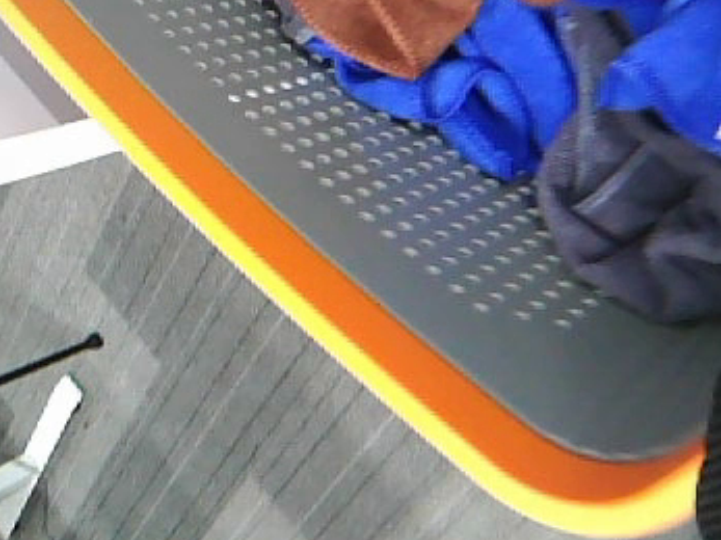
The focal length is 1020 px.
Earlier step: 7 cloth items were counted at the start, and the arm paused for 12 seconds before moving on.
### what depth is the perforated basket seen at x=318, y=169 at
369 millimetres

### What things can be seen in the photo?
There are blue, dark grey and brown fabric items, a grey perforated surface with an orange and yellow rim, a striped grey floor, and parts of some white and black objects.

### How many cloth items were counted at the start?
7 cloth items were counted at the start.

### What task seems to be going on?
It looks like a task of handling pieces of cloth, perhaps sorting or picking up laundry, though the photo alone doesn't make it certain.

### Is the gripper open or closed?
It can't be told from this photo, because the gripper's fingers aren't clearly in view.

